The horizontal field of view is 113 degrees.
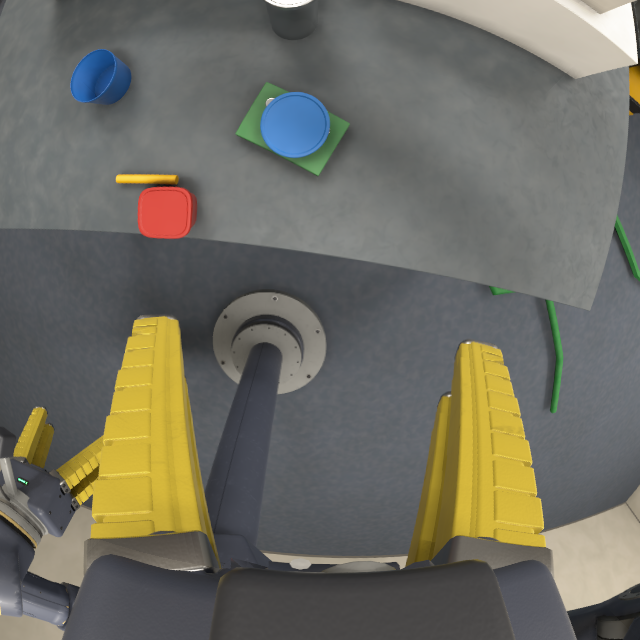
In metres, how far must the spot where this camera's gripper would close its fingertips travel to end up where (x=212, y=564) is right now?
0.105

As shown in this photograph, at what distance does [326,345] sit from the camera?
155.5 centimetres

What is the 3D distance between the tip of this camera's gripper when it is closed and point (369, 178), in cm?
43.2

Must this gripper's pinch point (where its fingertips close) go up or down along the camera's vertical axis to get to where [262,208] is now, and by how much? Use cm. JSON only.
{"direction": "up", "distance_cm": 20.3}

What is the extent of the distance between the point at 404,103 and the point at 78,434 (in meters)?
2.621

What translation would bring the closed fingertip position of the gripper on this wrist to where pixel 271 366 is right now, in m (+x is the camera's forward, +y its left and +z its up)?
(1.087, 0.186, -0.157)

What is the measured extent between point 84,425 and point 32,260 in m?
1.164

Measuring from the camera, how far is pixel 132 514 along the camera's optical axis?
1.94 inches

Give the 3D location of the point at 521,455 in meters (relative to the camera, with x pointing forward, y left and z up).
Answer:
(0.072, -0.056, -0.037)

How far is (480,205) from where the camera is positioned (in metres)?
0.503

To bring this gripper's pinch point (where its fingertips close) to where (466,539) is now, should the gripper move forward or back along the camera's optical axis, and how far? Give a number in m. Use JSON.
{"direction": "back", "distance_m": 0.095}

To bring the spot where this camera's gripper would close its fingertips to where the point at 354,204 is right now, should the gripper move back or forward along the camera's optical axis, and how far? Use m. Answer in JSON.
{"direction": "forward", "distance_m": 0.358}

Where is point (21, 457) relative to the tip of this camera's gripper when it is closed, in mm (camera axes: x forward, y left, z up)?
(90, 340, -135)

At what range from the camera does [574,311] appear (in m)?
1.520

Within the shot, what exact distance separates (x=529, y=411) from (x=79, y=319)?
2.818 m

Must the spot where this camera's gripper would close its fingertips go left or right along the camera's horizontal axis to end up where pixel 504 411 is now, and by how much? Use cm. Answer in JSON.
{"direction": "right", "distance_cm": 6.1}

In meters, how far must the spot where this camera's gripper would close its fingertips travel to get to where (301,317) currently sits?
1.304

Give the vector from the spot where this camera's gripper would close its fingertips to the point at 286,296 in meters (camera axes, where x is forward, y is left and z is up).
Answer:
(1.261, 0.145, 0.124)

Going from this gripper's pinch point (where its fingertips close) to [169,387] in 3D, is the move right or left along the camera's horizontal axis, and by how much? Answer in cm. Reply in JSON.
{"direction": "left", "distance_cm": 4.4}

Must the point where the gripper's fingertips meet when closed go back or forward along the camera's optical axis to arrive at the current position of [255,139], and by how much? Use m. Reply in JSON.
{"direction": "forward", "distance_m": 0.297}
